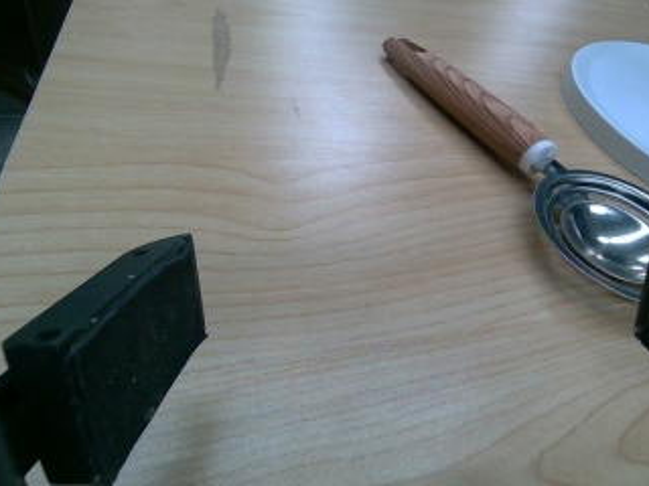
Input: If this picture were projected onto a screen, which side would the handle be on for the audience in front: left or right?
Output: Right.
Input: For someone behind the camera facing the same way, is the handle on their right-hand side?
Output: Yes.
